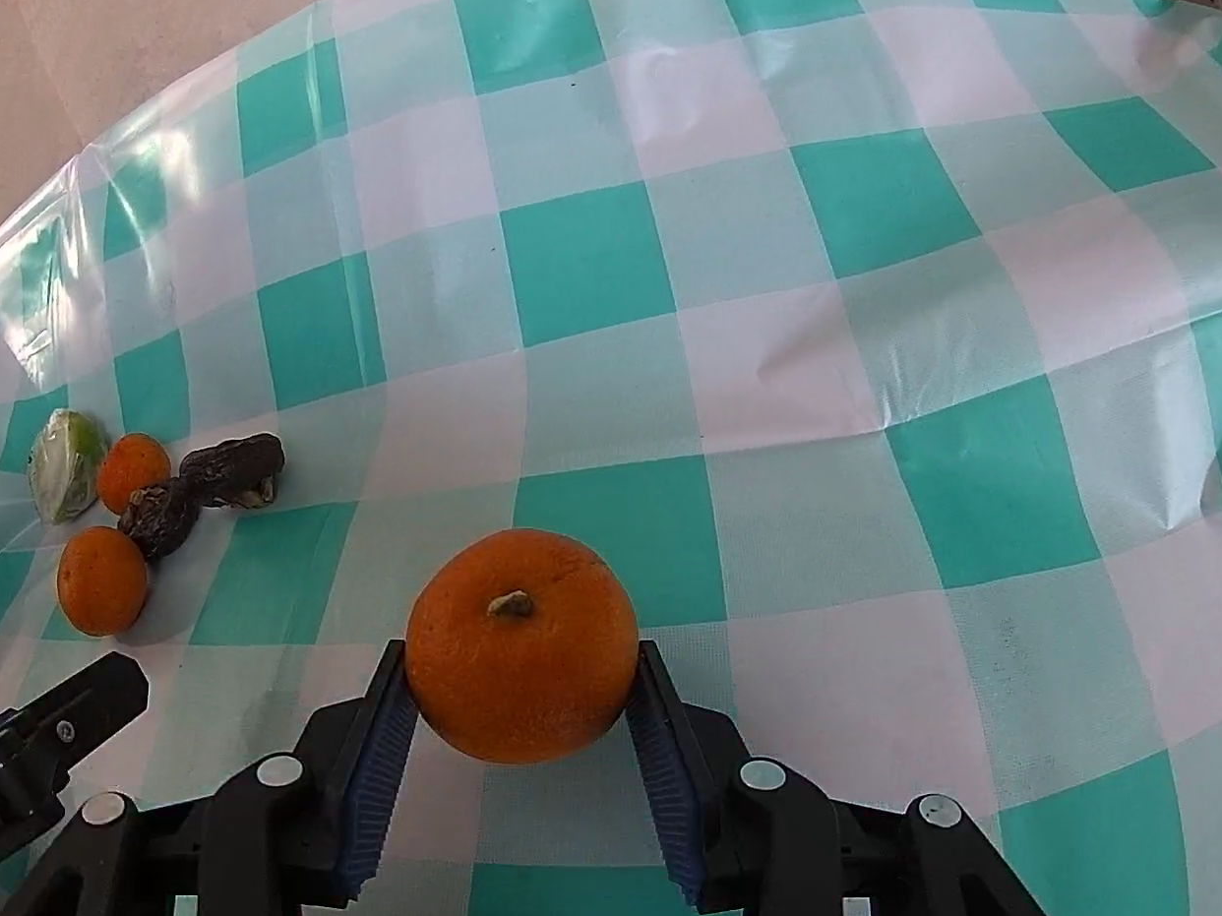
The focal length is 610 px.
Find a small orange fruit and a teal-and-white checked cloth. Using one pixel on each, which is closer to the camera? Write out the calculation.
Small orange fruit: at (519, 657), depth ≈ 9.6 cm
Teal-and-white checked cloth: at (831, 267), depth ≈ 17.3 cm
Depths: 9.6 < 17.3
Answer: small orange fruit
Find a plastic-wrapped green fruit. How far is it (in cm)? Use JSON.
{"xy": [66, 454], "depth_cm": 24.8}
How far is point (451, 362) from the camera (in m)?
0.225
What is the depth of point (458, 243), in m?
0.217
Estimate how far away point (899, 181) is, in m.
0.159
